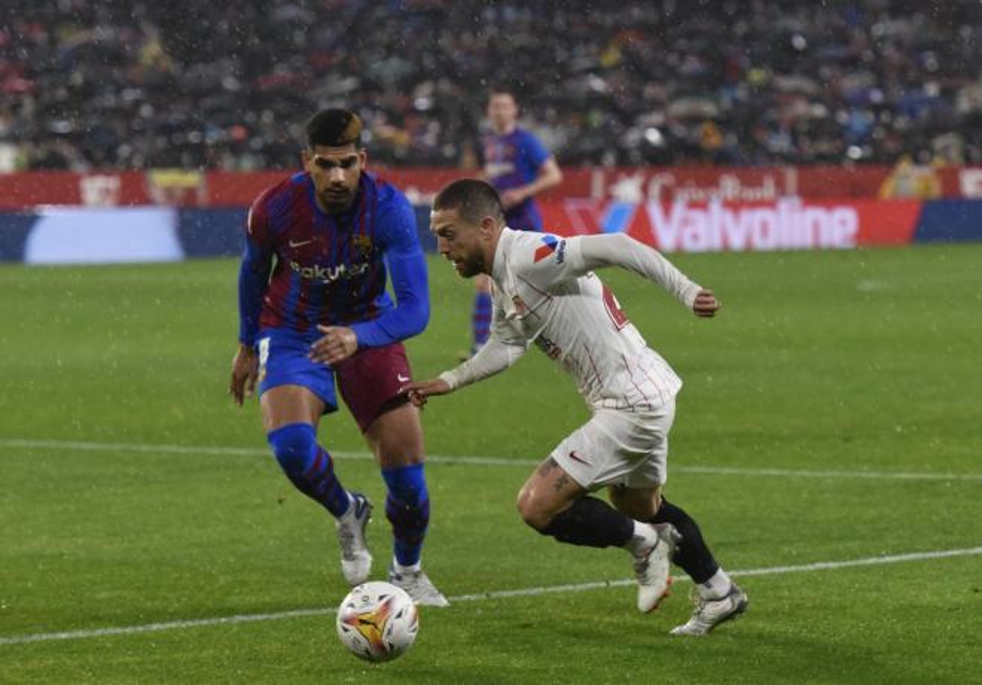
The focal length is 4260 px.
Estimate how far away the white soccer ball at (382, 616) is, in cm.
1385.9
